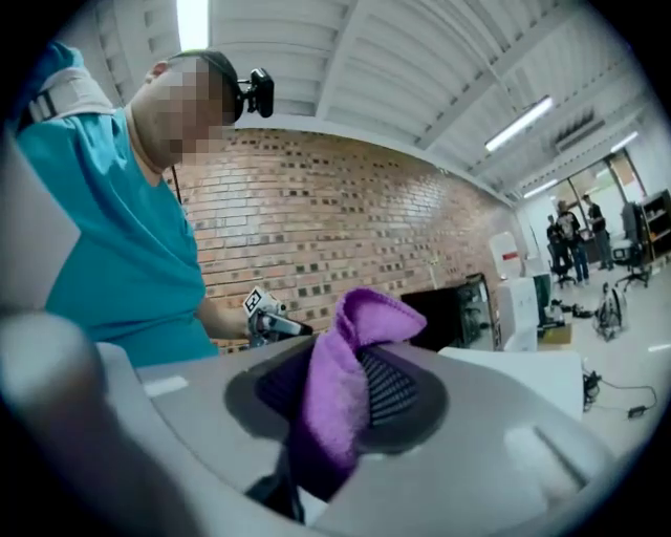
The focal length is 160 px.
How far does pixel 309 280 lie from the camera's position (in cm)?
82.6

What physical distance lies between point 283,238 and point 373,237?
1.866 feet

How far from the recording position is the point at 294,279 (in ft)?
2.627

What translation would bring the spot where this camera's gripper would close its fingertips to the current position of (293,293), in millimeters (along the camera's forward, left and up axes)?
(675, 219, -106)

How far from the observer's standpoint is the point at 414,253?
112.5 cm

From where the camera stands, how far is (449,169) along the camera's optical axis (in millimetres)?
1845

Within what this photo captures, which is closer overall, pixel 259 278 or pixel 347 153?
pixel 259 278

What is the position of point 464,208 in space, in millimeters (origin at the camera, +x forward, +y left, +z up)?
(1675, -1650, 696)

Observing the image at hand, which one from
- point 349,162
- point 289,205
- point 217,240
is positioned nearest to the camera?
point 217,240

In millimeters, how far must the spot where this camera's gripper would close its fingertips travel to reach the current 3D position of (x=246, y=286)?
751

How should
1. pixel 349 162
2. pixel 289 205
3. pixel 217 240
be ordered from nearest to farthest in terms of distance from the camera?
pixel 217 240, pixel 289 205, pixel 349 162

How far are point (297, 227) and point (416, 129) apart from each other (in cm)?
213.0

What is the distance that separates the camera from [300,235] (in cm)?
87.0

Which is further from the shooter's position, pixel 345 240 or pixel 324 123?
pixel 324 123

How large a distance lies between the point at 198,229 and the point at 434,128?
266.6 centimetres

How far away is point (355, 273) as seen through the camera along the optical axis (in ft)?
3.029

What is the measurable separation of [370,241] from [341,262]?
25.8 centimetres

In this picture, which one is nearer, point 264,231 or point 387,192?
point 264,231

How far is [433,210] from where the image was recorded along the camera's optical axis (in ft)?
4.488

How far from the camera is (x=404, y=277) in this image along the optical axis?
1.033 metres

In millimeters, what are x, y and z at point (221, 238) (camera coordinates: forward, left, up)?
(723, 607, 122)

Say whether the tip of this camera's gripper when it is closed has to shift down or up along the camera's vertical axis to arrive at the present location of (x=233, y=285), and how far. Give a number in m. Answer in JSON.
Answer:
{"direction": "down", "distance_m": 0.064}

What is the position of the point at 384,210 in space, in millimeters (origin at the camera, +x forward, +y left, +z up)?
(1129, -349, 386)

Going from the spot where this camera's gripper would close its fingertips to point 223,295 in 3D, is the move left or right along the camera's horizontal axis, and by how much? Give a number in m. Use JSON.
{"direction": "left", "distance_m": 0.542}

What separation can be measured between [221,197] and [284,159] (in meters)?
0.493

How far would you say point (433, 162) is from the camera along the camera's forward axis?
1.705m

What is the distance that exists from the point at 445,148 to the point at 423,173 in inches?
46.26
